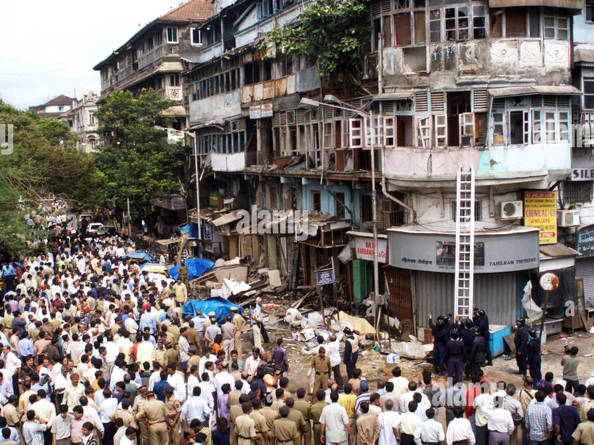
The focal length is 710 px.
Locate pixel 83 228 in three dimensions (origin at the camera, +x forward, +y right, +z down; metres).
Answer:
(49.62, -15.18, 0.42)

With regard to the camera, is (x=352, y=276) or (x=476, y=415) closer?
(x=476, y=415)

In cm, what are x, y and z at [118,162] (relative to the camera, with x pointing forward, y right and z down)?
(4058, -1031, -344)

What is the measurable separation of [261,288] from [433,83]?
10872 millimetres

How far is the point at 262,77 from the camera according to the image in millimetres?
31397

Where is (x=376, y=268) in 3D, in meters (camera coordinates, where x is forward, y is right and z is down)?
(20.32, 2.28, 1.32)

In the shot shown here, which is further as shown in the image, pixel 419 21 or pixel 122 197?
pixel 122 197

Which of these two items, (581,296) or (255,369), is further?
(581,296)

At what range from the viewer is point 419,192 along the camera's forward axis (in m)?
21.3

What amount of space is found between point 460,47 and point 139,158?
78.6 feet

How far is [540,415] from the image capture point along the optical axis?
10883 millimetres

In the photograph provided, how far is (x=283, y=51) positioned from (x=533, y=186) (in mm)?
10037

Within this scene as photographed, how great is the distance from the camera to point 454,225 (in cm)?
2049

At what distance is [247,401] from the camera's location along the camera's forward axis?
36.6 feet

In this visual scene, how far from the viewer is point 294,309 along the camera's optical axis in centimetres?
2342

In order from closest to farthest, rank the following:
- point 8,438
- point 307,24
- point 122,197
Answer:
point 8,438 < point 307,24 < point 122,197

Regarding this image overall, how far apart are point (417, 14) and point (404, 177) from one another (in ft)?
15.6

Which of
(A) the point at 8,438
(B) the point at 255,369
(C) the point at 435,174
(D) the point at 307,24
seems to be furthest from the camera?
(D) the point at 307,24

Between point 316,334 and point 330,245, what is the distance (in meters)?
4.37

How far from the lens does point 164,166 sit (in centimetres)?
4126

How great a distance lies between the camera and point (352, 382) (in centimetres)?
1251

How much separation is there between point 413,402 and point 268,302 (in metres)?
16.1

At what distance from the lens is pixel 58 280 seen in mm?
22861
